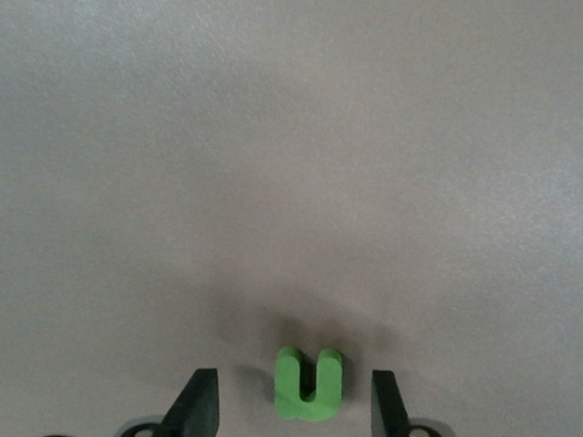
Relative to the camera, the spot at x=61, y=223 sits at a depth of 17.0 centimeters.
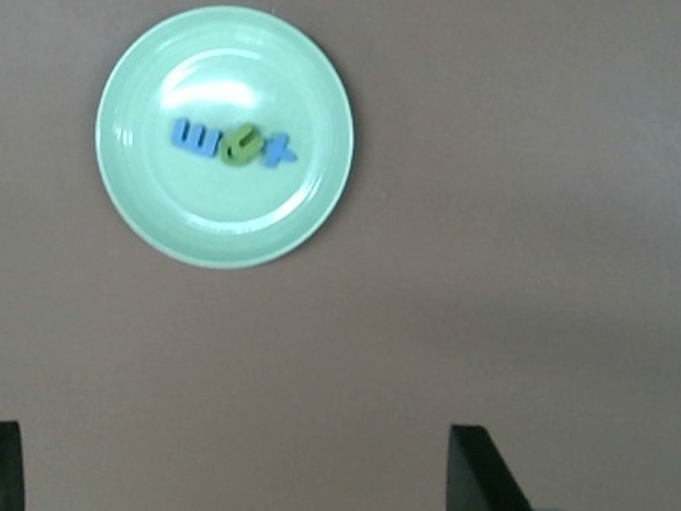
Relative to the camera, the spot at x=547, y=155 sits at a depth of 57.0 centimeters.
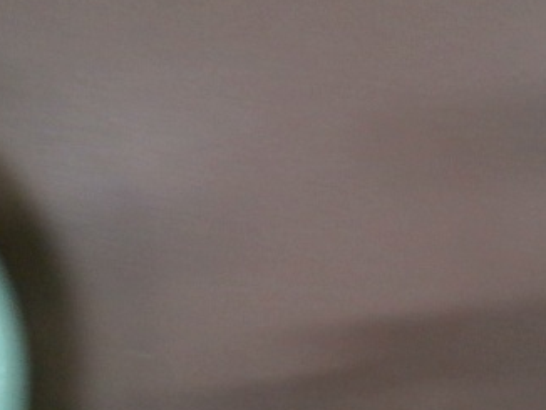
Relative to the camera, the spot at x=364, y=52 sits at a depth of 22.0 centimeters.
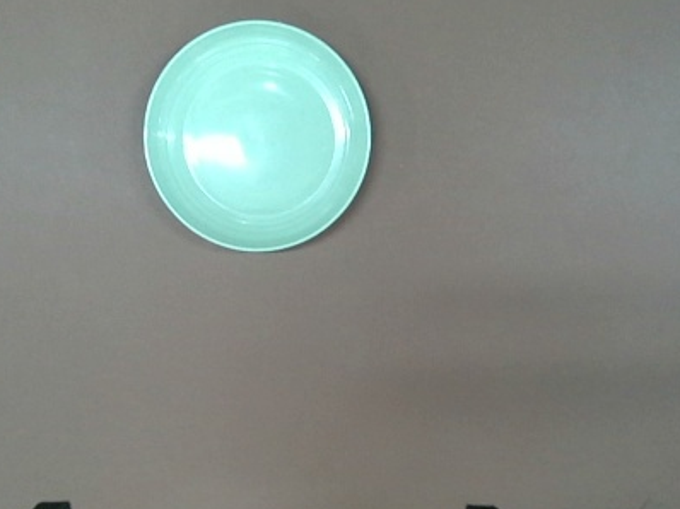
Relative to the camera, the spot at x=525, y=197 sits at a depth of 62.1 centimeters.
